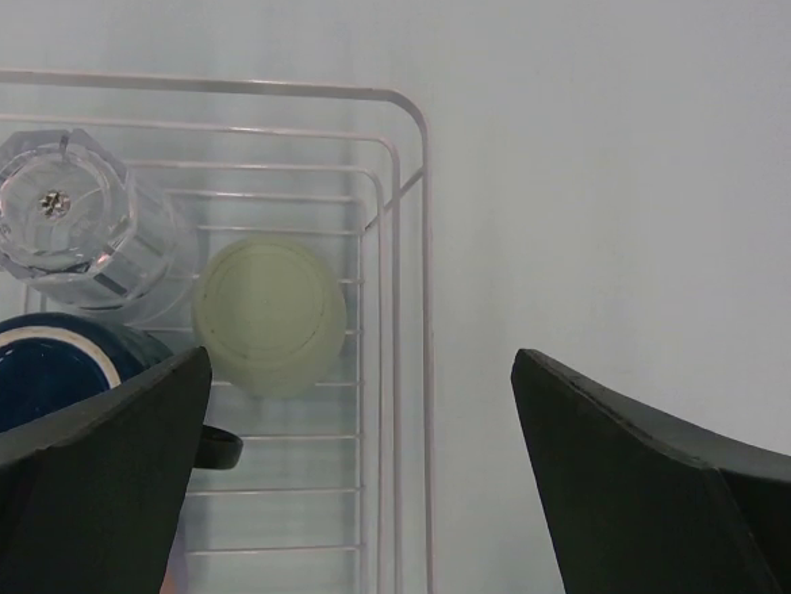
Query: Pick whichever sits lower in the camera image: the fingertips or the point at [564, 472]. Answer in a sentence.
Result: In the camera image, the point at [564, 472] appears lower than the fingertips.
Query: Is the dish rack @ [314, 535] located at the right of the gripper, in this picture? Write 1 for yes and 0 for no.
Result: 0
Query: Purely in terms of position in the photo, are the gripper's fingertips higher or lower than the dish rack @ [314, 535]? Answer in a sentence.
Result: The gripper's fingertips are higher in the photo.
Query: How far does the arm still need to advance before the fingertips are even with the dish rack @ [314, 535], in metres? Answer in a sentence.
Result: For the fingertips to be even with the dish rack @ [314, 535], the arm must advance 0.007 m.
